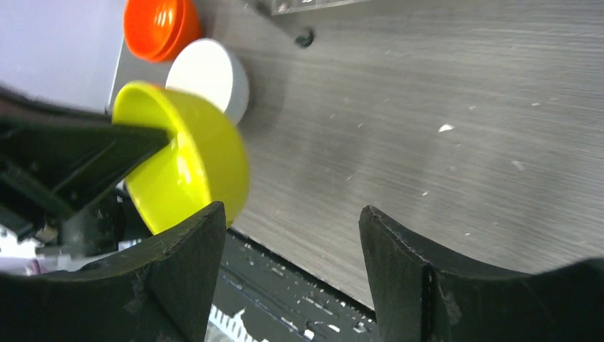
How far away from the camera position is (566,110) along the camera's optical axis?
23.6 centimetres

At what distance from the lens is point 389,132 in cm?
30.7

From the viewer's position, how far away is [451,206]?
0.904ft

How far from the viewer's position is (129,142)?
0.21 meters

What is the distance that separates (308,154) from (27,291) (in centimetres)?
31.9

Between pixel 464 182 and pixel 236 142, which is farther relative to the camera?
pixel 464 182

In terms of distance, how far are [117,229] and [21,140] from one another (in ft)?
0.89

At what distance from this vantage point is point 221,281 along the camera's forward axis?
41.4 centimetres

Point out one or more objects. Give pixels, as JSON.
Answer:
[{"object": "yellow bowl", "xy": [192, 172]}]

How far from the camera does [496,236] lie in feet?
0.84

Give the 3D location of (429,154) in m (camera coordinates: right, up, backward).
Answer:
(0.122, 0.019, -0.287)

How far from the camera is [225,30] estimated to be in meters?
0.43

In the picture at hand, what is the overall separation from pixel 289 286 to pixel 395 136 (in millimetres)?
207

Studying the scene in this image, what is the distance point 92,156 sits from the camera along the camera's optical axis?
7.90 inches

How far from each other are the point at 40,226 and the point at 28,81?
1.730ft

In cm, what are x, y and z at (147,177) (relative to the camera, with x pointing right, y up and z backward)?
(-11.4, -0.2, -23.2)

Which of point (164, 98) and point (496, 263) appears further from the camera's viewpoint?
point (496, 263)

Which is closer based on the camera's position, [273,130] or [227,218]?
[227,218]
